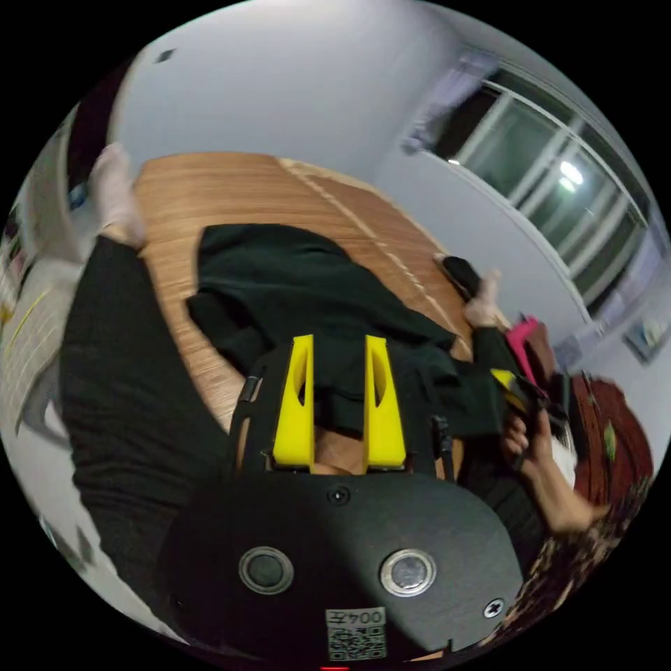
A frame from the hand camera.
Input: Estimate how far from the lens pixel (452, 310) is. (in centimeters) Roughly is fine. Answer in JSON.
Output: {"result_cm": 51}
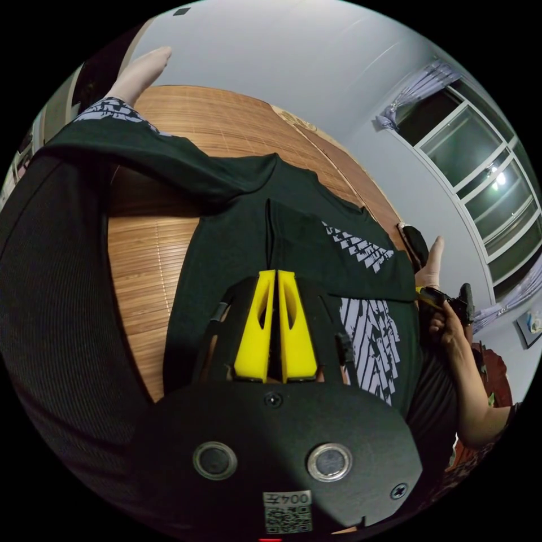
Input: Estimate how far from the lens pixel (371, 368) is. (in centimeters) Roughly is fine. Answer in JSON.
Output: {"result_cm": 22}
